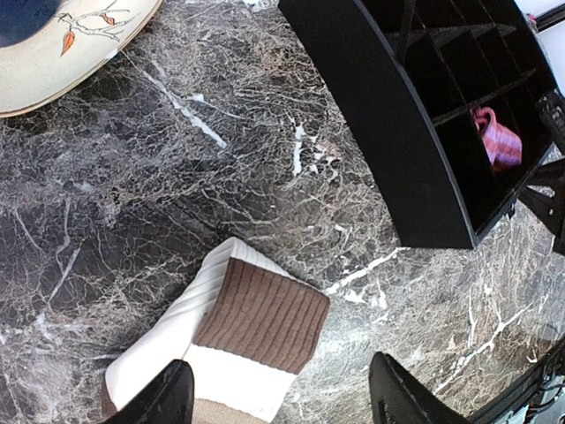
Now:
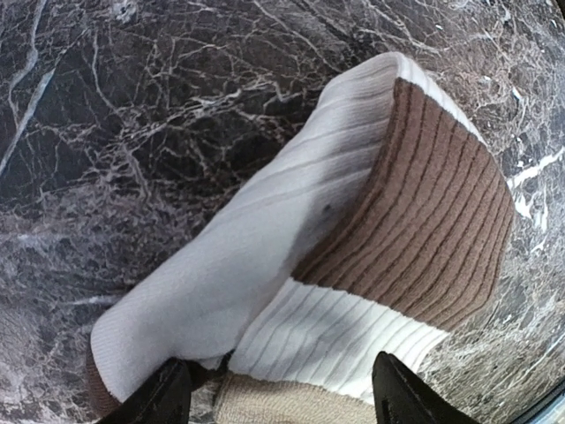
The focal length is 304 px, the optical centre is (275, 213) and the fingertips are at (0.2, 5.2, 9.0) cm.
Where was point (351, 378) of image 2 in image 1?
[239, 401]
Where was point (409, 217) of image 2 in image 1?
[241, 317]
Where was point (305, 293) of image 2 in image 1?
[200, 351]
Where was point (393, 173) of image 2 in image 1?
[225, 300]
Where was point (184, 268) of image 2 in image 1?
[149, 341]
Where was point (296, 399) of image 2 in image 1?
[209, 410]
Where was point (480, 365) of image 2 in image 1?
[351, 400]
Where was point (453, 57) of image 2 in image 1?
[282, 222]
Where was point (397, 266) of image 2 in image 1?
[245, 338]
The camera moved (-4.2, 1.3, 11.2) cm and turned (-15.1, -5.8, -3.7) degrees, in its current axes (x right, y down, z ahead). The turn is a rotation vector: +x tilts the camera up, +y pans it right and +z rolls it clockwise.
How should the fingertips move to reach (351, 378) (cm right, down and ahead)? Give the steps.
Match in image 1: (239, 401)
Lens distortion: too large to triangulate
Estimated depth ≈ 9.9 cm
Right of the camera ≈ 2.8 cm
Down from the camera ≈ 6.1 cm
From the fingertips = (right, down, depth) − fingertips = (2.8, 6.1, 9.9) − (0.2, 5.2, 9.0) = (2.6, 0.9, 0.9) cm
Between the fingers? maybe
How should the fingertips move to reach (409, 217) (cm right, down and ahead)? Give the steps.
Match in image 1: (241, 317)
Lens distortion: too large to triangulate
Estimated depth ≈ 7.8 cm
Right of the camera ≈ 3.7 cm
Down from the camera ≈ 0.1 cm
From the fingertips = (right, down, depth) − fingertips = (3.7, 0.1, 7.8) − (0.2, 5.2, 9.0) = (3.5, -5.1, -1.2) cm
Between the fingers? no
